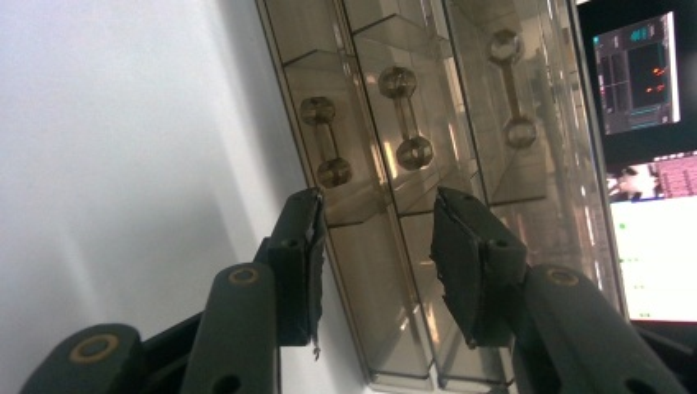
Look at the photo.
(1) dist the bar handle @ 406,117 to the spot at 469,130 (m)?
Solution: I'd say 0.022 meters.
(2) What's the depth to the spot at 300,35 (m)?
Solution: 0.141 meters, roughly.
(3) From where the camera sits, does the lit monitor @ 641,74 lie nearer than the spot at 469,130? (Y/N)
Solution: N
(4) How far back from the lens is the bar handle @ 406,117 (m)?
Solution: Depth: 0.128 meters.
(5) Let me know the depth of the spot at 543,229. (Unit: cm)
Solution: Roughly 10.9 centimeters.
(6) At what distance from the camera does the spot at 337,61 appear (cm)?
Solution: 13.6 centimeters.
